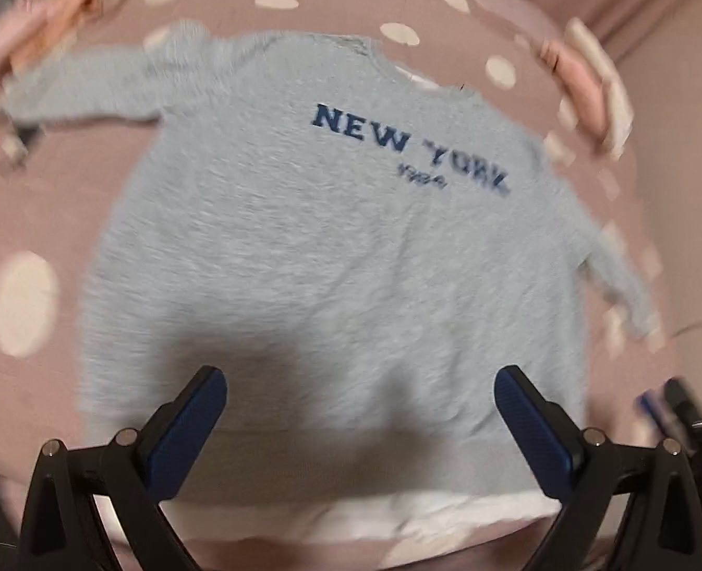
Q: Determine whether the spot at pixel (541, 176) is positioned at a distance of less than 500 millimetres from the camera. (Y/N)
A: Y
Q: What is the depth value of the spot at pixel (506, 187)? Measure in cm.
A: 30.5 centimetres
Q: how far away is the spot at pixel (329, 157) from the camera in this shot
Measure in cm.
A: 23.6 centimetres
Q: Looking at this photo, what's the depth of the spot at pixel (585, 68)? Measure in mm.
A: 407 millimetres
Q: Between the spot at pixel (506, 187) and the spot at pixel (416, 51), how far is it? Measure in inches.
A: 10.4 inches
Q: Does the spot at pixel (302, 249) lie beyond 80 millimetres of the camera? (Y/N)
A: Y
